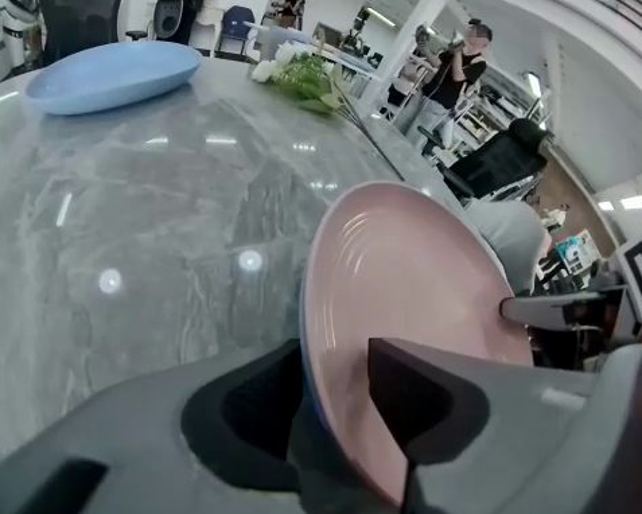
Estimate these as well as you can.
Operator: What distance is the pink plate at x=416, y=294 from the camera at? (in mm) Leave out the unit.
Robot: 149
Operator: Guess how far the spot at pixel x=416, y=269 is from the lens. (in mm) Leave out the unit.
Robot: 155
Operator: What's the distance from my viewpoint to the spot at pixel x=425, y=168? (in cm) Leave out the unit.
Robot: 35.7
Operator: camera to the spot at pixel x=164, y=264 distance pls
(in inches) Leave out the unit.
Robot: 4.2
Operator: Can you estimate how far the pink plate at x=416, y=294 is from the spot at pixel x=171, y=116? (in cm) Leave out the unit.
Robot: 29.5
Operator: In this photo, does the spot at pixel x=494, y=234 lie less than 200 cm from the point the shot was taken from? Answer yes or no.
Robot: yes
